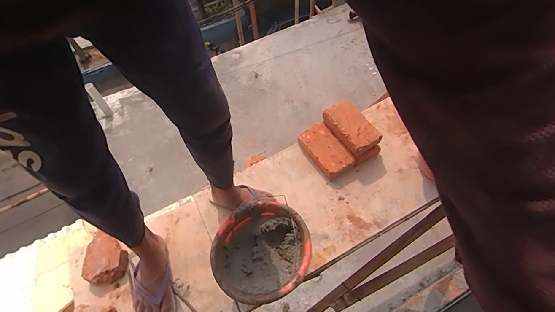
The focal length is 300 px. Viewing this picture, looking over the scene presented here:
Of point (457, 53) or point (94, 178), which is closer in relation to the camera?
point (457, 53)

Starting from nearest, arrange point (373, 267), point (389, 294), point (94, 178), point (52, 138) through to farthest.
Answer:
point (52, 138) < point (94, 178) < point (373, 267) < point (389, 294)

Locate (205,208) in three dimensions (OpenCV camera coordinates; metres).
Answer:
(-0.233, 0.169, 0.971)

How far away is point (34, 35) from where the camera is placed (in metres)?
0.367

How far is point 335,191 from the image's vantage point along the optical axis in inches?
38.45

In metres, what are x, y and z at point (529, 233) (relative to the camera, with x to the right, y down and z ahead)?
(0.125, 0.038, 0.148)

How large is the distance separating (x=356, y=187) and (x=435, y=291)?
1.072 metres

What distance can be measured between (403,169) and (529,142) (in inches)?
36.06

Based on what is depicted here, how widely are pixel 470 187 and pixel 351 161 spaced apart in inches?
32.48

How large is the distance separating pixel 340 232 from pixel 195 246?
17.35 inches

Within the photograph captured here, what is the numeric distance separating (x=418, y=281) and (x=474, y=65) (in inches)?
81.99

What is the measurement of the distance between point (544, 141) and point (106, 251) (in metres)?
1.001

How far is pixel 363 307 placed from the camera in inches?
72.92

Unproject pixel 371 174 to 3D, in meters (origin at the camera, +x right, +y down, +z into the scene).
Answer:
(0.316, 0.062, 1.005)

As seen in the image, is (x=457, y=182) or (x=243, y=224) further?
(x=243, y=224)

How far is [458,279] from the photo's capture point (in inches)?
64.73

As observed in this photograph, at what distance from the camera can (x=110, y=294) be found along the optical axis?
849 mm

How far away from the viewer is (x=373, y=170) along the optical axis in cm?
101.2

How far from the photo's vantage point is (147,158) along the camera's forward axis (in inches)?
107.67

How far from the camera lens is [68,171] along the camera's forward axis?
0.511 meters

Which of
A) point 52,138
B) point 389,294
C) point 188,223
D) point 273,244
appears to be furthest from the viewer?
point 389,294

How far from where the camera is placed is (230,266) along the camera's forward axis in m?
0.764

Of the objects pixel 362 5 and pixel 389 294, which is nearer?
pixel 362 5
